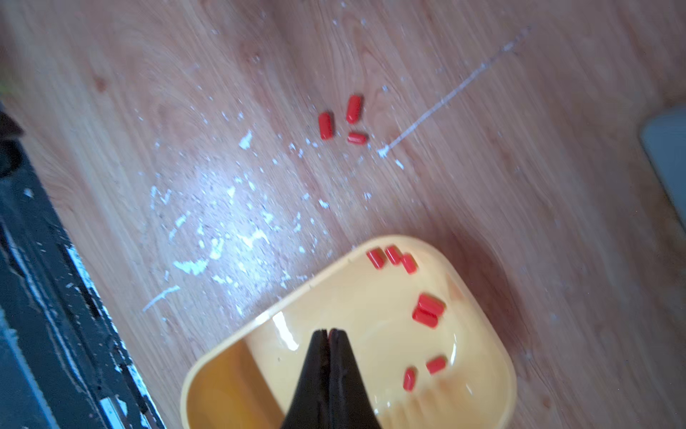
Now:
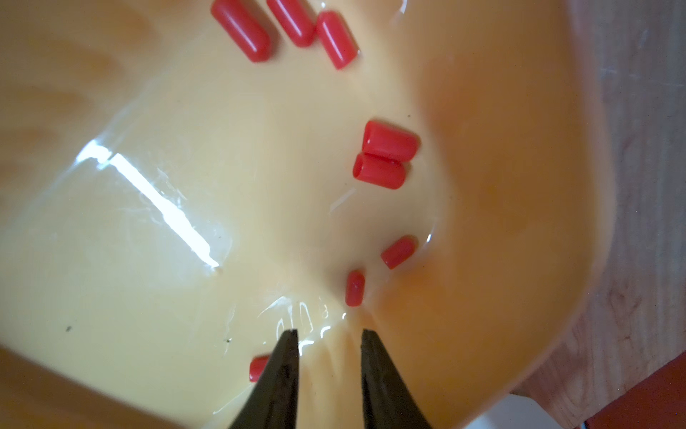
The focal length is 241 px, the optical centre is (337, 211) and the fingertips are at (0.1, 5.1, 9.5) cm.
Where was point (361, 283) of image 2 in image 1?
[413, 376]
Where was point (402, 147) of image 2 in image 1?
[437, 307]
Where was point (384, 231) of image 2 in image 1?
[427, 350]
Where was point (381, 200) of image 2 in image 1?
[426, 333]
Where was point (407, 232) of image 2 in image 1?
[441, 352]
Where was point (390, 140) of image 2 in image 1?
[431, 303]
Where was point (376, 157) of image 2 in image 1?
[423, 311]
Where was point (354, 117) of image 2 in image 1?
[414, 291]
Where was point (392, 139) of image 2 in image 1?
[432, 303]
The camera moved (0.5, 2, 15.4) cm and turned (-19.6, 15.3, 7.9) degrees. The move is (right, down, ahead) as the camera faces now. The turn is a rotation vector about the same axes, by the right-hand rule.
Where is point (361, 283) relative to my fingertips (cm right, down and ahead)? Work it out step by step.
Match in image 1: (413, 376)
Lens distortion: small, but non-square pixels can throw off triangulation
Depth ≈ 13.0 cm
Right of the camera ≈ 1.3 cm
Down from the camera ≈ 3.6 cm
Offset = (right, down, depth) - fingertips = (1.3, 3.6, 13.0) - (0.1, 5.1, 9.5) = (1.2, -1.5, 3.5) cm
Is that point where the fingertips would close? no
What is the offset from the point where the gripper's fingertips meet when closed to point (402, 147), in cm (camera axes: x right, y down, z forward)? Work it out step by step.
Match in image 1: (437, 307)
Lens distortion: small, but non-square pixels can throw off triangulation
Depth ≈ 10.8 cm
Right of the camera ≈ 2.9 cm
Down from the camera ≈ -2.7 cm
Offset = (right, down, depth) - fingertips = (2.9, -2.7, 10.8) - (0.1, 5.1, 9.5) = (2.8, -7.8, 1.3) cm
Is that point where the fingertips would close? no
